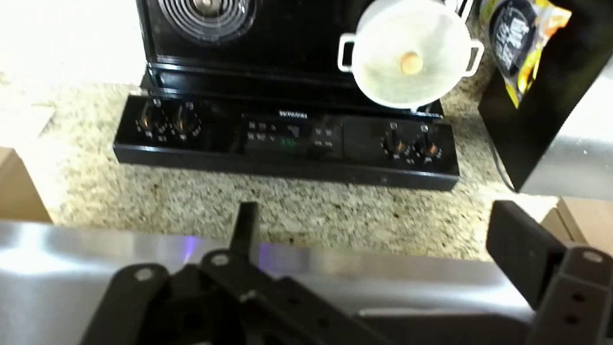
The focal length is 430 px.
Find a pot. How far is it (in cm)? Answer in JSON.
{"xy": [412, 54], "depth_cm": 84.6}
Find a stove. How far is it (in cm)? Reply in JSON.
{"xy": [249, 106], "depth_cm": 97.8}
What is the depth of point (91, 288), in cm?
31.8
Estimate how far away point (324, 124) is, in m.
0.961
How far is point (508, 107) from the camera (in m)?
0.970
